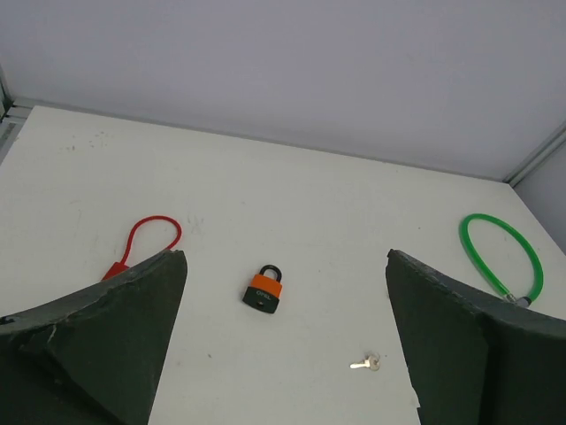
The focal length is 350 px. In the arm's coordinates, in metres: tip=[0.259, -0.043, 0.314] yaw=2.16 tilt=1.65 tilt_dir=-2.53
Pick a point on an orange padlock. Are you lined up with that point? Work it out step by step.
Orange padlock: pixel (263, 289)
Spot straight below the gripper: below the picture
Offset right in the picture: about 0.058 m
Offset up in the picture: about 0.156 m
Picture right, in the arm's axes = (cos(yaw), sin(yaw)) = (cos(2.16), sin(2.16)) = (-0.556, 0.831)
Picture up, in the arm's axes = (-sin(yaw), cos(yaw)) = (-0.831, -0.556)
Move = offset right * picture right + offset up * picture up = 0.058 * (-0.556, 0.831) + 0.156 * (-0.831, -0.556) = (-0.162, -0.039) m
New position = tip + move = (0.259, -0.043) + (-0.162, -0.039) = (0.097, -0.082) m
Length of the move = sqrt((-0.162)^2 + (-0.039)^2) = 0.167 m
Lined up (within 0.02 m)? 0.167 >= 0.02, so no
